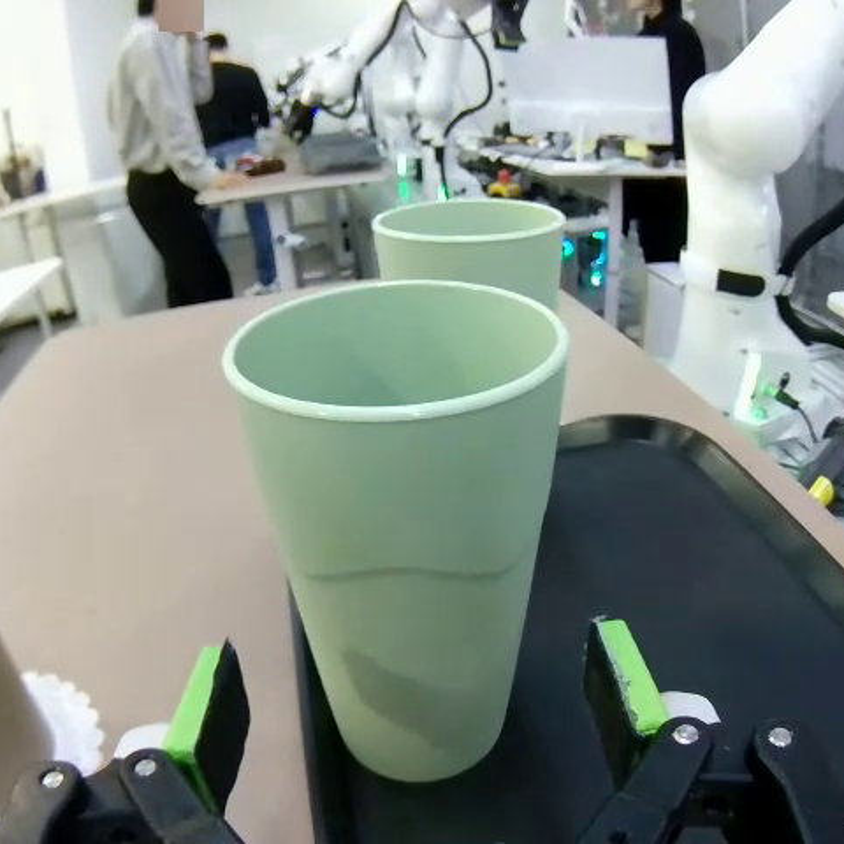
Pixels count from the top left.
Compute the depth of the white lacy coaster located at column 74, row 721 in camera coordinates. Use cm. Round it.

Around 24 cm

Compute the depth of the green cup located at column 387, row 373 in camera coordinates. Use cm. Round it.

Around 20 cm

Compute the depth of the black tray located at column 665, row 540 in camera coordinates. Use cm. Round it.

Around 31 cm

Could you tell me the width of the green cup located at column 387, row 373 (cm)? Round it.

Around 7 cm

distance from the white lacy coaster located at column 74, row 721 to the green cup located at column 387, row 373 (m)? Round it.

Around 0.21 m

